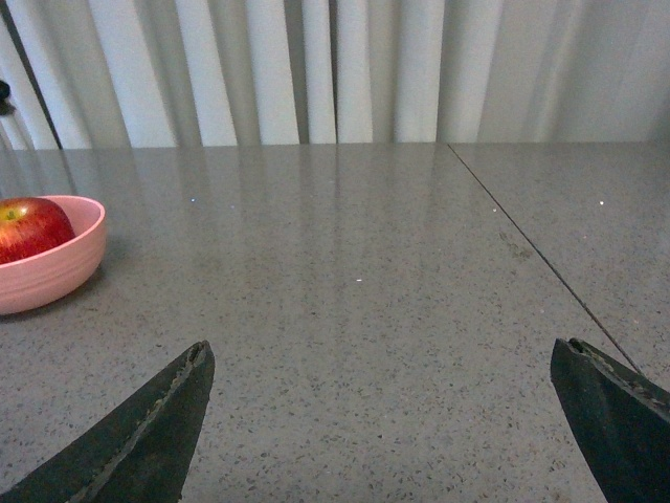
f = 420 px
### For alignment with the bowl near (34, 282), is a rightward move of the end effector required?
No

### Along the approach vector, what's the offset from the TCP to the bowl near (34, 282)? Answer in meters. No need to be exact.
Approximately 0.17 meters

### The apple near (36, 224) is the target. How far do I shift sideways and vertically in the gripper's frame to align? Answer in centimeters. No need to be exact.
25 centimeters to the left / 7 centimeters down

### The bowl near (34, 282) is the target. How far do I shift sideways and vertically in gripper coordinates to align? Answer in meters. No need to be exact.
0.22 meters to the left / 0.09 meters down

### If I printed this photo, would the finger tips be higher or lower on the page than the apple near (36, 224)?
Lower

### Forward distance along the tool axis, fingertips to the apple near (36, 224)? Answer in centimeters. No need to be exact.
Approximately 22 centimeters

